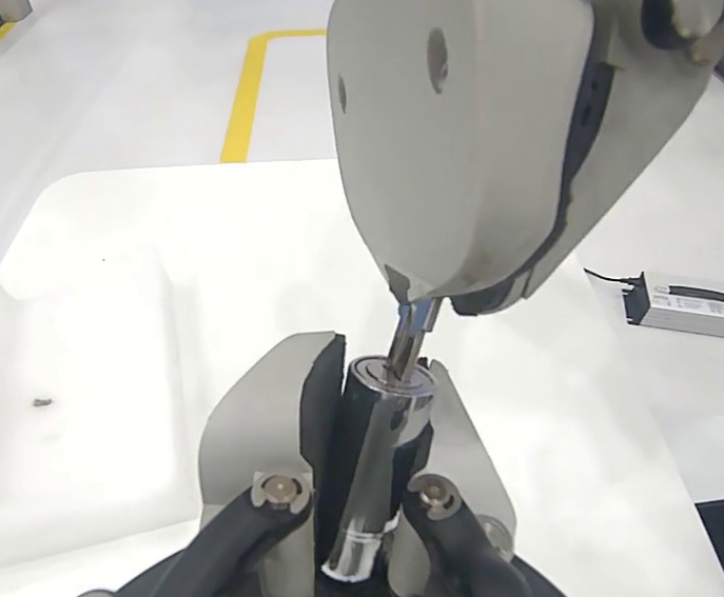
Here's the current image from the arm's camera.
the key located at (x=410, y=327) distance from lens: 0.103 m
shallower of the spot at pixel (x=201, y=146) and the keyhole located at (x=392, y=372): The keyhole located at (x=392, y=372)
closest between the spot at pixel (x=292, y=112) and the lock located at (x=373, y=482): The lock located at (x=373, y=482)
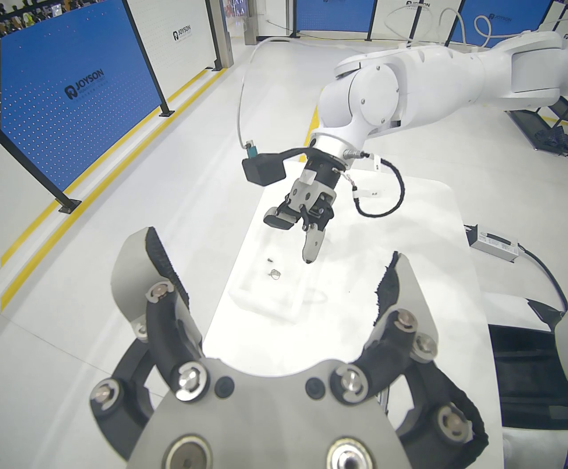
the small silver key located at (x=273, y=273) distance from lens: 0.524 m
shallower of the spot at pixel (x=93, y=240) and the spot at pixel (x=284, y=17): The spot at pixel (x=93, y=240)
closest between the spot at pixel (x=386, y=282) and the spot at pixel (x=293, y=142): The spot at pixel (x=386, y=282)
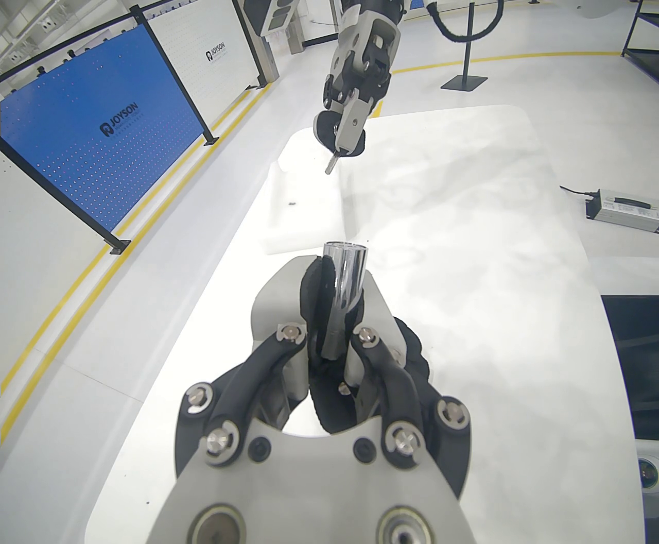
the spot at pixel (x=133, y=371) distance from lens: 1.167 m
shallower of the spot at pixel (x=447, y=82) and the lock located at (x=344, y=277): The lock located at (x=344, y=277)
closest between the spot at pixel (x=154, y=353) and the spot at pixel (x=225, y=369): The spot at pixel (x=225, y=369)
